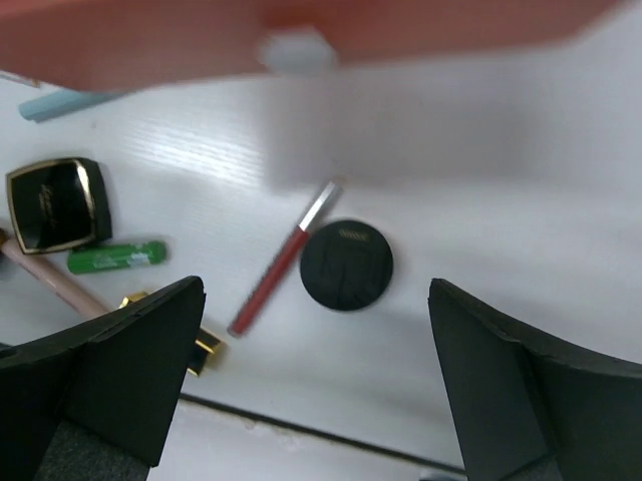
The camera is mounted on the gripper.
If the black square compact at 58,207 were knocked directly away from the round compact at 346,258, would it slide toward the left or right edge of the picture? left
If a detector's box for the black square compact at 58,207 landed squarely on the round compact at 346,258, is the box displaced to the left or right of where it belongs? right
